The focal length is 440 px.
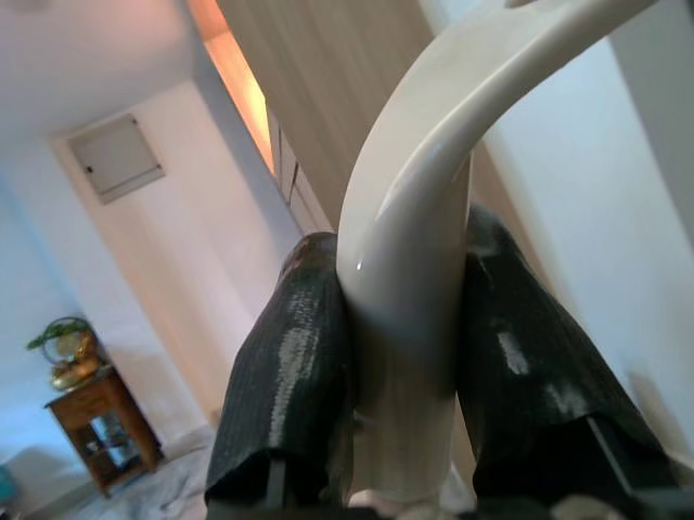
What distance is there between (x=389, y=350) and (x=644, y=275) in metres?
0.94

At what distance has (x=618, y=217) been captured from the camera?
825mm

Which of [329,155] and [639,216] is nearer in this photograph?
[639,216]

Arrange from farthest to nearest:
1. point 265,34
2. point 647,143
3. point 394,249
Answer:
1. point 265,34
2. point 647,143
3. point 394,249

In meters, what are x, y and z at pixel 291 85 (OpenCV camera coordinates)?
(-0.136, -0.400, 1.062)

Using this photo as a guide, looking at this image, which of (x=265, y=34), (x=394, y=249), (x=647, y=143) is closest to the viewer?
(x=394, y=249)

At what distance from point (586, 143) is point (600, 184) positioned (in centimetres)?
8.3

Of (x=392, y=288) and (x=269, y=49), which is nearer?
(x=392, y=288)

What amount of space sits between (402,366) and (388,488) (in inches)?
1.56

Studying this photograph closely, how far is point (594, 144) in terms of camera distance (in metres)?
0.80

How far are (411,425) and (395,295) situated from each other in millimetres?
31

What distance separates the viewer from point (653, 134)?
2.298ft

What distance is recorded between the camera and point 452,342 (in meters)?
0.07

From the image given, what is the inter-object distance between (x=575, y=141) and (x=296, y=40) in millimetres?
668

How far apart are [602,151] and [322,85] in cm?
63.0

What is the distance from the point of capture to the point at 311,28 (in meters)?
1.06

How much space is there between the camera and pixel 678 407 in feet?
2.96

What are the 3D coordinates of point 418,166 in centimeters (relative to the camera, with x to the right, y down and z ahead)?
(0.9, -1.1, 5.8)

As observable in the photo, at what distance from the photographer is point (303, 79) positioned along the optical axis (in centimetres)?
106.4

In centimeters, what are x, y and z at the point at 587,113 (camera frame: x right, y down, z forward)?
(43.0, -24.7, 78.8)

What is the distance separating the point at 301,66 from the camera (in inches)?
41.80

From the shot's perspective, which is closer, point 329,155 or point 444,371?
point 444,371

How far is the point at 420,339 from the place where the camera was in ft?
0.23
